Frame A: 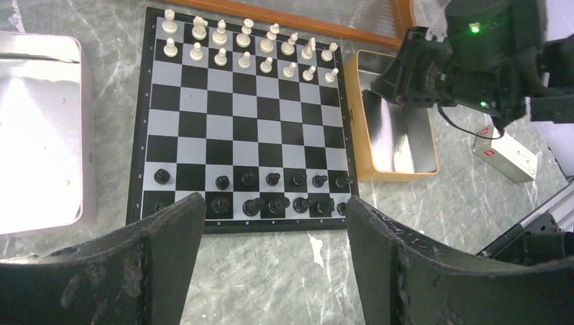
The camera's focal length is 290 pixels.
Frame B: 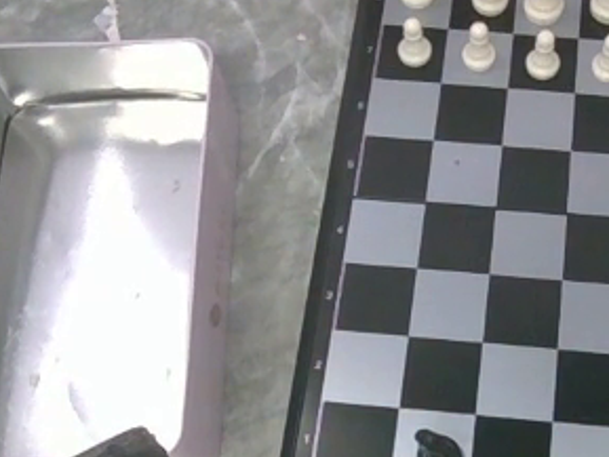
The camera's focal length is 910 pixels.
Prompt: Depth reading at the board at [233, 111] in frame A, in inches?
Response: 14.5 inches.

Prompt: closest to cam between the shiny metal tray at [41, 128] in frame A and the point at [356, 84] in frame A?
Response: The shiny metal tray at [41, 128] in frame A.

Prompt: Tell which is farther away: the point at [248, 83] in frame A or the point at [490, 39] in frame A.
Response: The point at [248, 83] in frame A.

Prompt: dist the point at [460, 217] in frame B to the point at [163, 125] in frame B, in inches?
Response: 6.2 inches.

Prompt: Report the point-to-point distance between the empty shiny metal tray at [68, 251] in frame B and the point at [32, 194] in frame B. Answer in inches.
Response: 1.5 inches.

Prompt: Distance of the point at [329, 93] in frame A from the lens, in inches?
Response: 16.9 inches.

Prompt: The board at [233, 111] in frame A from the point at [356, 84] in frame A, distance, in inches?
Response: 7.1 inches.

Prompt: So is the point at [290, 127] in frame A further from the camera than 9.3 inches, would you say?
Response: Yes.

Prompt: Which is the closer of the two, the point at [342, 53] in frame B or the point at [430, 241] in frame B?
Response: The point at [430, 241] in frame B.

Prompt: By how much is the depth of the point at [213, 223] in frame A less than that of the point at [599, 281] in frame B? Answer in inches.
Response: 2.2 inches.

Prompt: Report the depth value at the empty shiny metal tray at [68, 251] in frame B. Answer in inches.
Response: 17.7 inches.

